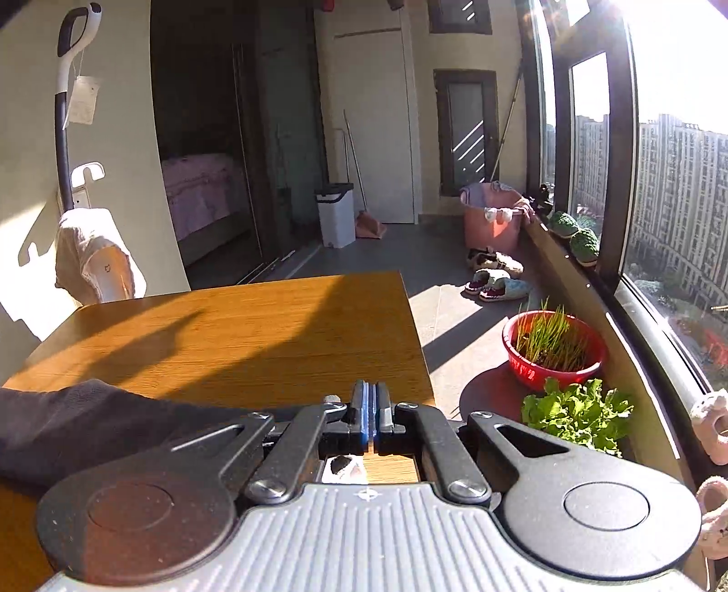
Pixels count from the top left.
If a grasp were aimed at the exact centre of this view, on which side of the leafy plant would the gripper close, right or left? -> left
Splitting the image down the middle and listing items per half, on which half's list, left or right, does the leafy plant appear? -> right
